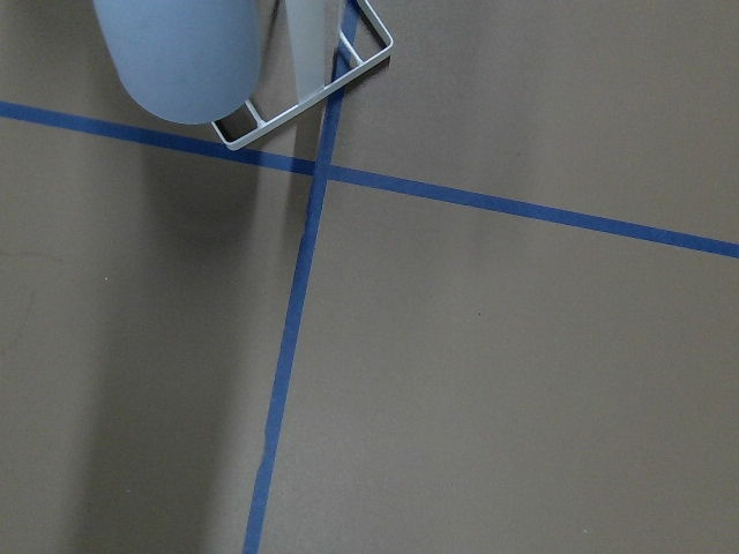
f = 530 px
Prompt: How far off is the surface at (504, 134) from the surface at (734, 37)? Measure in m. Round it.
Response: 0.19

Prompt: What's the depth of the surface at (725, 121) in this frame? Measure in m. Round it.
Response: 0.39

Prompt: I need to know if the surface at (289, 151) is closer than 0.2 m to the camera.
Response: No.

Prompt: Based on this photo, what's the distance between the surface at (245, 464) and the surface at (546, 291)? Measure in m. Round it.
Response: 0.24

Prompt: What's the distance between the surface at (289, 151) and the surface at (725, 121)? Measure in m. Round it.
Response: 0.32

